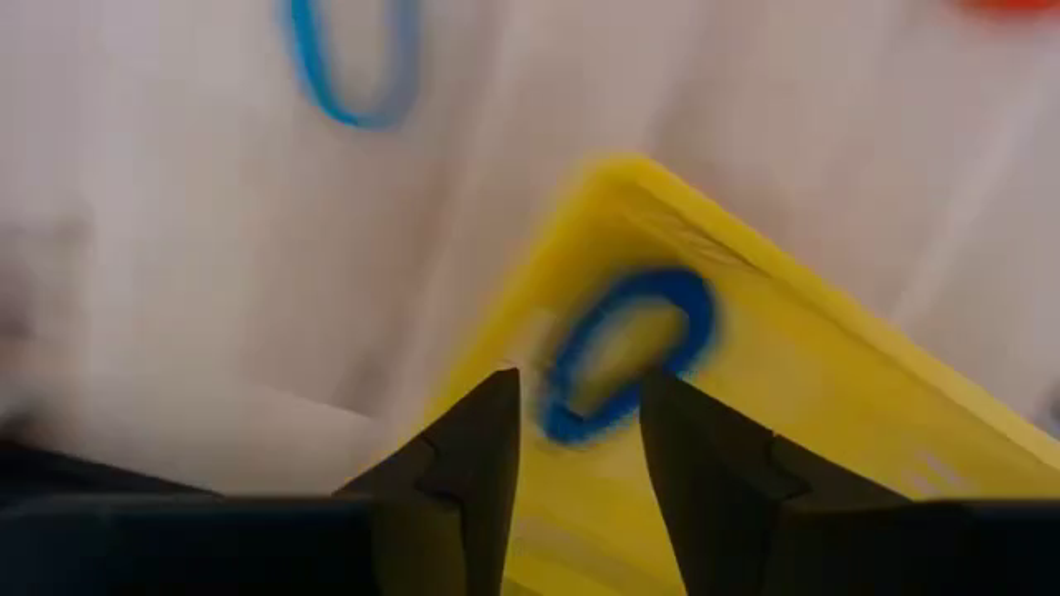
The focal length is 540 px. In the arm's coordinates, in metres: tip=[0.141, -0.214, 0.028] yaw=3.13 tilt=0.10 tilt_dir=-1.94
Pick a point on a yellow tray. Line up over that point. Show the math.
Yellow tray: pixel (807, 365)
Going straight down, the gripper lands at: (565, 331)
Gap right in the image: about 0.071 m
Gap up in the image: about -0.011 m
Image right, in the arm's axes = (cos(yaw), sin(yaw)) = (cos(3.13), sin(3.13)) = (-1.000, 0.012)
Image up, in the arm's axes = (-sin(yaw), cos(yaw)) = (-0.012, -1.000)
Move = gap right * image right + gap up * image up = 0.071 * (-1.000, 0.012) + (-0.011) * (-0.012, -1.000) = (-0.071, 0.012) m
Goal = tip + move = (0.141, -0.214) + (-0.071, 0.012) = (0.070, -0.202) m
Length of the move = sqrt((-0.071)^2 + 0.012^2) = 0.072 m
Lined up before the move (within 0.02 m)? 0.072 >= 0.02, so no
